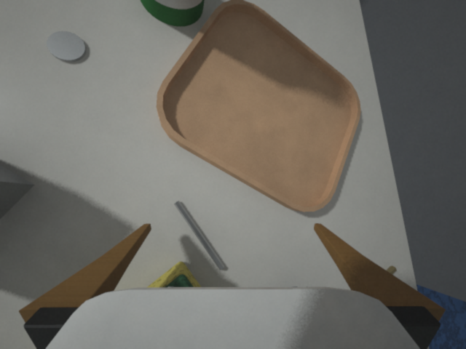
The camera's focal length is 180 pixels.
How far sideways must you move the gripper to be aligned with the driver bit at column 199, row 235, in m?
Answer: left: 0.024 m
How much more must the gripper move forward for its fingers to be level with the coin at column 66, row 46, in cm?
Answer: approximately 5.3 cm
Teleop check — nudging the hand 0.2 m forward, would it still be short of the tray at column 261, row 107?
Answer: no
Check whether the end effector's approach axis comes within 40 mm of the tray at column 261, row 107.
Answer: no
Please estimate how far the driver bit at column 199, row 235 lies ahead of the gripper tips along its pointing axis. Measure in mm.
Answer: approximately 15 mm
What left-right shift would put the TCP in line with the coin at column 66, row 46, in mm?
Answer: left: 112 mm
